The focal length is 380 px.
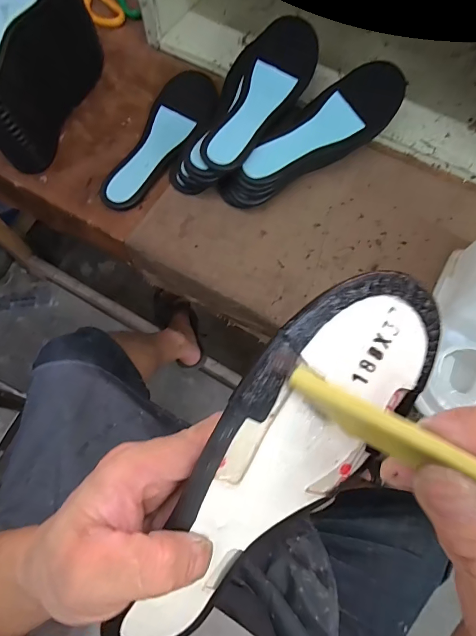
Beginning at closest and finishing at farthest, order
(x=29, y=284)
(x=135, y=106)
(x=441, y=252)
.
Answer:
(x=441, y=252) < (x=135, y=106) < (x=29, y=284)

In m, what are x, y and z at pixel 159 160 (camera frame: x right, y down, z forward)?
(-0.101, -0.202, 0.490)

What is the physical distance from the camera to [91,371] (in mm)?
534

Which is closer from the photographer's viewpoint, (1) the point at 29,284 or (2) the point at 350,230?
(2) the point at 350,230

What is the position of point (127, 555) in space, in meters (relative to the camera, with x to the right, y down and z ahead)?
(-0.044, 0.095, 0.151)

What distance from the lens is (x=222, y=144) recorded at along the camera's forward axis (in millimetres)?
435

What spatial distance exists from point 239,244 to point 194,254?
56mm

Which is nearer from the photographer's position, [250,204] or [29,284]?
[250,204]

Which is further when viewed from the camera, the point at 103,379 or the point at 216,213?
the point at 103,379

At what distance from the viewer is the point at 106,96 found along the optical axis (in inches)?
21.05

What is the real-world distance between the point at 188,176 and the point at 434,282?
1.041 feet

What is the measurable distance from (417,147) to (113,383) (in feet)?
1.731

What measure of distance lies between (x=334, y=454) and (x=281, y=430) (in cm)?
3.3

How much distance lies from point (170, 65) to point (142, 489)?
596 millimetres

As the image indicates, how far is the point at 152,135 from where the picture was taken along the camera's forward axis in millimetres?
503

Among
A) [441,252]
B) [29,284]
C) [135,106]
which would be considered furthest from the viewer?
[29,284]

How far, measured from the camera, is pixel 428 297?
0.528 feet

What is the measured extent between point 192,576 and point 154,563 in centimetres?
2.5

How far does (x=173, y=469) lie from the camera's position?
16.5cm

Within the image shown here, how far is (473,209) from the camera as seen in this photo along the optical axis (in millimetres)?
484

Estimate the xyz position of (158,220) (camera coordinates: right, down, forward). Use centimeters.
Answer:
(-9.9, -12.1, 47.0)

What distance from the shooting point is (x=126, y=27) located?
1.895 feet

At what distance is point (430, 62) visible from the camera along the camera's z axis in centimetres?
55.3
